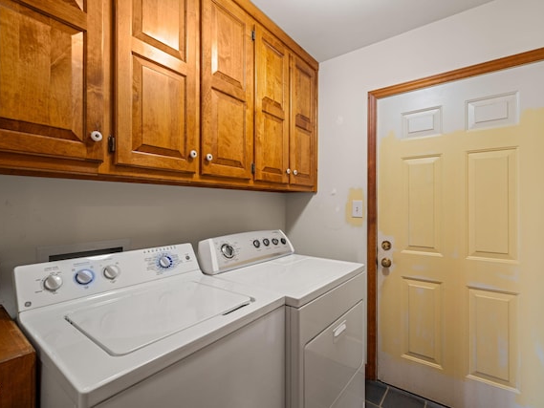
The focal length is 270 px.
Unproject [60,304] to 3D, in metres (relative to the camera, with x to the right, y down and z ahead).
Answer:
(-0.71, 0.34, 0.91)

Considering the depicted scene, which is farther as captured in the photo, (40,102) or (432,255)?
(432,255)

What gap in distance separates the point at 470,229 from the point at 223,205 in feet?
5.03

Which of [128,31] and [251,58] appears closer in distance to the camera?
[128,31]

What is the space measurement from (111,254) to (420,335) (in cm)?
186

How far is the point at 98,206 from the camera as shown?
4.19 feet

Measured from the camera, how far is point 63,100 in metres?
0.84

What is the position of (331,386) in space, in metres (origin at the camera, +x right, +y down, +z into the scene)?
(0.27, 0.84, 1.25)

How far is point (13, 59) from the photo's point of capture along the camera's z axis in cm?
75

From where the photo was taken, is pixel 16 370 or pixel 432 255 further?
pixel 432 255

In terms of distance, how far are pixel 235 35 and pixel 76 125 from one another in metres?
0.95

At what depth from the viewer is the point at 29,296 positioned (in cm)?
87

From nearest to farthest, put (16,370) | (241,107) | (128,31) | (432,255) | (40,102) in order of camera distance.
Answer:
(16,370)
(40,102)
(128,31)
(241,107)
(432,255)

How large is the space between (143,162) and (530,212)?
6.27 feet

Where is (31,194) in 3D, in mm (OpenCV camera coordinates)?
(-965, -38, 1089)

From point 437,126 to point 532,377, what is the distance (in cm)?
147

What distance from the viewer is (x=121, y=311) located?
89 cm

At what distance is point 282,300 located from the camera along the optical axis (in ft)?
3.44

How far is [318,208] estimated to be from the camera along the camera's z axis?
86.3 inches

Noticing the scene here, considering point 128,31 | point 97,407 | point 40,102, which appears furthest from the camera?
point 128,31

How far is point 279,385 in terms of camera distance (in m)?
1.02

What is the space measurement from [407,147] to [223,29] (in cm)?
132

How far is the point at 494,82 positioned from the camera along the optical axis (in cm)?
155
